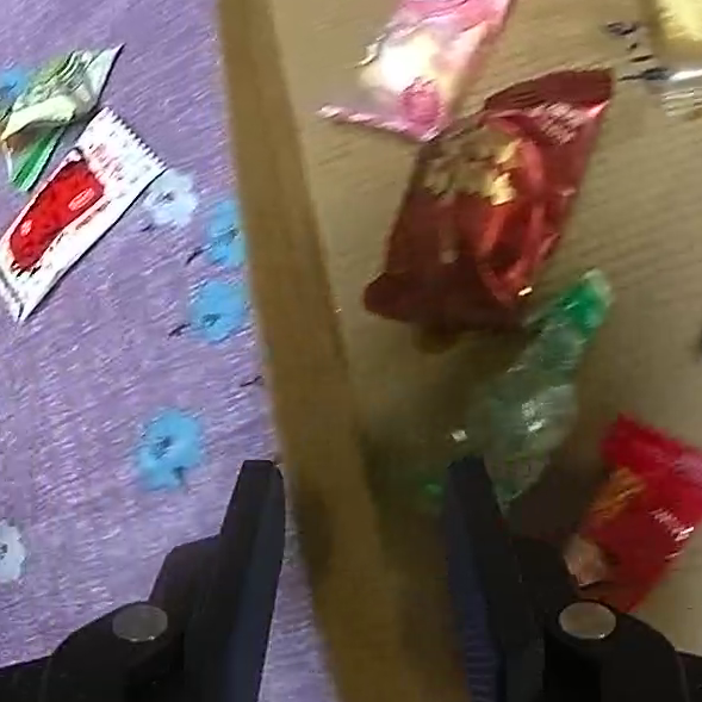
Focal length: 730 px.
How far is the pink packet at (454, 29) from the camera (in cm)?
20.7
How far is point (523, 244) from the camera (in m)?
0.166
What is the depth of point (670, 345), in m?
0.166
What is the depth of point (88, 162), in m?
0.241
